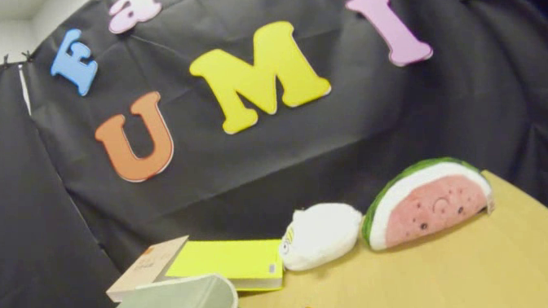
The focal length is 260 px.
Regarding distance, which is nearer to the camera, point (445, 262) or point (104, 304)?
point (445, 262)

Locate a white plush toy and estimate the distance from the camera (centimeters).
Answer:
(321, 235), 47.8 centimeters

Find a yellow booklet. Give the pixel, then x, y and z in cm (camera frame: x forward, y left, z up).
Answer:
[231, 261], at (51.5, 8.9, -26.3)

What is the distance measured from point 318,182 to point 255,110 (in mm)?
283

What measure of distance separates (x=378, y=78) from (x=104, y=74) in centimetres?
84.1

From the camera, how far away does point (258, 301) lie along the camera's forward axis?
425 mm

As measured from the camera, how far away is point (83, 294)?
62.3cm

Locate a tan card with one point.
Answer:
[146, 266]

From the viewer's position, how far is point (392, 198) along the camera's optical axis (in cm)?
46.2

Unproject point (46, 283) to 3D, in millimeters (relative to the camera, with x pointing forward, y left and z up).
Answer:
(526, 776, -466)

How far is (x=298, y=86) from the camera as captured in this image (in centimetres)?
69.4

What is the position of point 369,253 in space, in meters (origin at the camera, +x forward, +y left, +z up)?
(0.464, -0.197, -0.215)

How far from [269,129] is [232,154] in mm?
128

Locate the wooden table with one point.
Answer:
[488,290]

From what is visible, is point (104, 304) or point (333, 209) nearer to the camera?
point (333, 209)

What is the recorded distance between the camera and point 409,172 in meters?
0.483

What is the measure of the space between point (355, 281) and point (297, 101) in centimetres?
52.0

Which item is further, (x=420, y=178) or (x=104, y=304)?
(x=104, y=304)

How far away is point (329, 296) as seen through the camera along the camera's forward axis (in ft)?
1.252

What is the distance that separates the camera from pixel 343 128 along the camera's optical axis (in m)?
0.693

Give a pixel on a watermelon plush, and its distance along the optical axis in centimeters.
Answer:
(428, 203), 42.4 centimeters

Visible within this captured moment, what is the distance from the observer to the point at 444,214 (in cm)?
41.1
